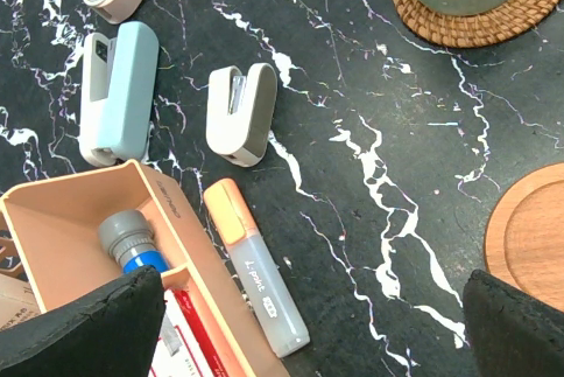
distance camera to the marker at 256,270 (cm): 30.1
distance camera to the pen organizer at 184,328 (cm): 27.7
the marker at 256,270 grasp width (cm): 2.3
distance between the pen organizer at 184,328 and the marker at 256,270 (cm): 5.3
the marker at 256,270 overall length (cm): 11.5
